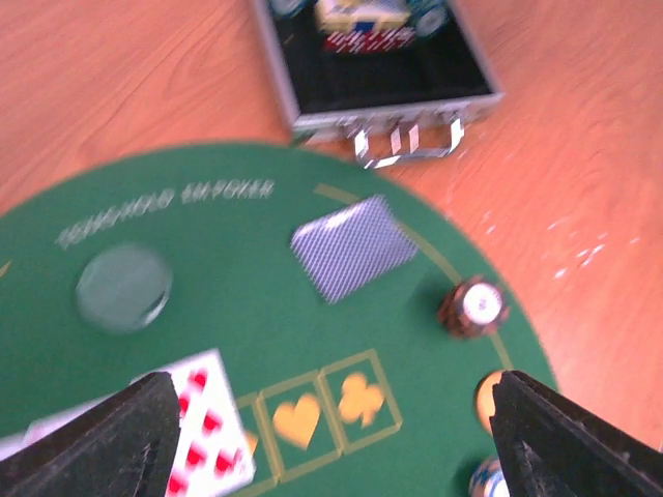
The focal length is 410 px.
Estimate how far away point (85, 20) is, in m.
0.385
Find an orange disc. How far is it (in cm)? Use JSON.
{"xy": [484, 392], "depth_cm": 30.1}
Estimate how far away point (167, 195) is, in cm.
32.7
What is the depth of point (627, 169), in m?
0.414
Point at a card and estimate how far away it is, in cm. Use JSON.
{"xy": [212, 465], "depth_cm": 25.8}
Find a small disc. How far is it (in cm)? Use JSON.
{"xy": [122, 289], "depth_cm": 28.6}
